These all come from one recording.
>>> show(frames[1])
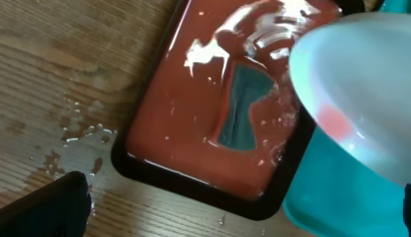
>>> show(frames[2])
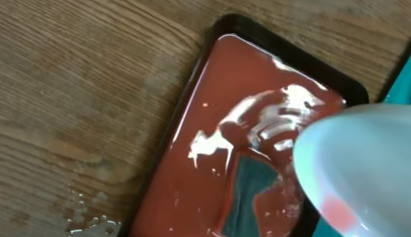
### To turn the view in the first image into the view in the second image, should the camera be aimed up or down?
up

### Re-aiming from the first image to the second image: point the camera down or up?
up

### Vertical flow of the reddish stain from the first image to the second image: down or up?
down

